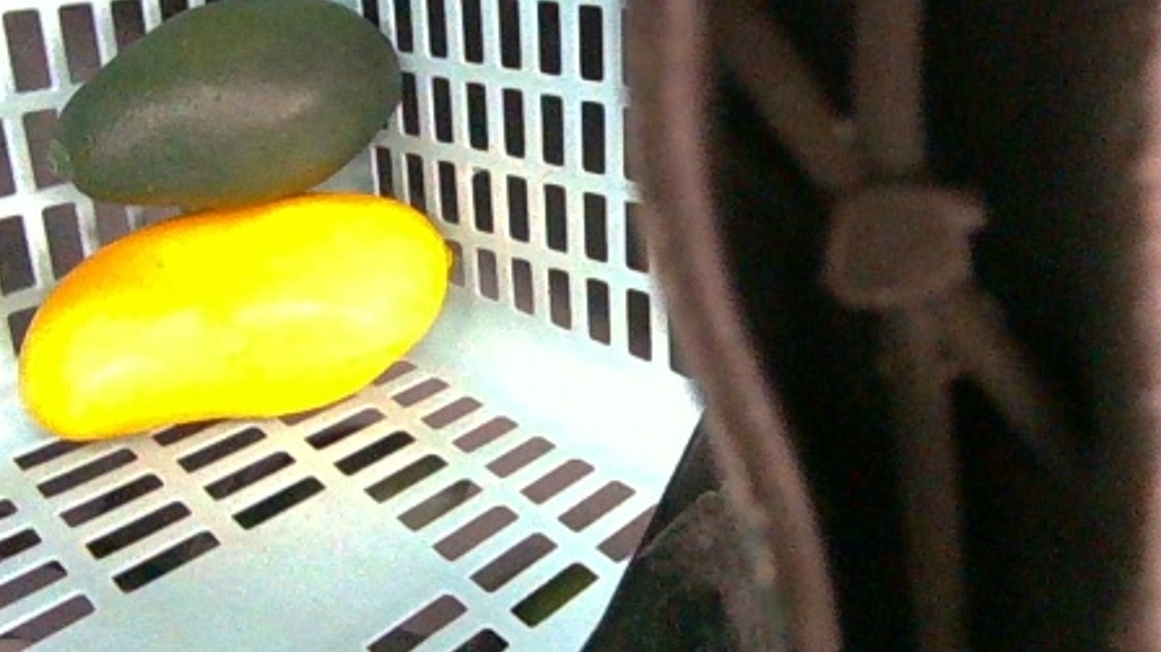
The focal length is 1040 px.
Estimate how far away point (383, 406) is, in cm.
32.3
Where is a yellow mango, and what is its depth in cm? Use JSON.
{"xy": [240, 310], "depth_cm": 28.8}
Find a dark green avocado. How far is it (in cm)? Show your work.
Pixel: (229, 97)
Edge pixels: (59, 147), (397, 62)
Apparent span = sqrt((397 - 59)^2 + (147 - 62)^2) = 349 px
Physical span: about 9.6 cm
Distance from the camera = focal length * physical span / apparent span = 1040 * 9.6 / 349 = 28.6 cm
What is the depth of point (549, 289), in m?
0.327
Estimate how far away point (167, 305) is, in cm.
28.2
